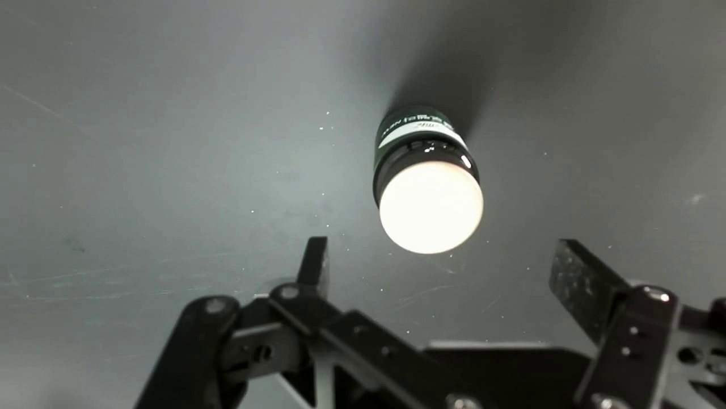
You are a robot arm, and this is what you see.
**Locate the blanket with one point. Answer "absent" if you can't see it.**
absent

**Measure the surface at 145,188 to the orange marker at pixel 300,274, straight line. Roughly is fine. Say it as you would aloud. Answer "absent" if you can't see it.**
absent

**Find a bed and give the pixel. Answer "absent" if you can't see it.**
absent

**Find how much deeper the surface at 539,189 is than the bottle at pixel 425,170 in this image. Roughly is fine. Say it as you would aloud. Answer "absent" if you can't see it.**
thirteen centimetres

